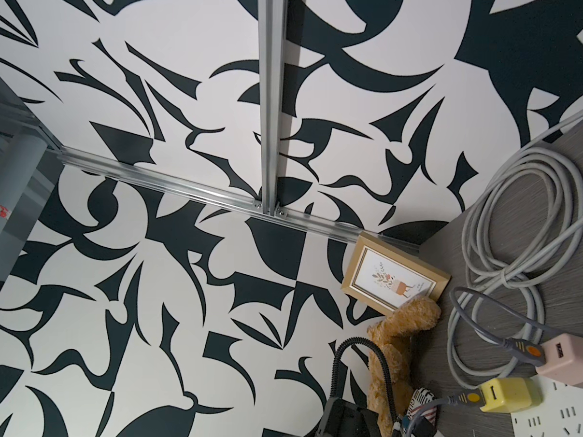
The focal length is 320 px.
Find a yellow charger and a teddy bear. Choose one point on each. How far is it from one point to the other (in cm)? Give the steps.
Yellow charger: pixel (512, 395), depth ≈ 32.7 cm
Teddy bear: pixel (415, 317), depth ≈ 62.7 cm
Gap across the image ≈ 3.0 cm
Depth gap = 62.7 − 32.7 = 30.0 cm
Straight-line distance = √(gap across the image² + depth gap²) = √(3.0² + 30.0²) = 30.1 cm
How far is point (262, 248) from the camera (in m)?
0.83
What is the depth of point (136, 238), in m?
0.79
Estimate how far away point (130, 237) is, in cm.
78.5
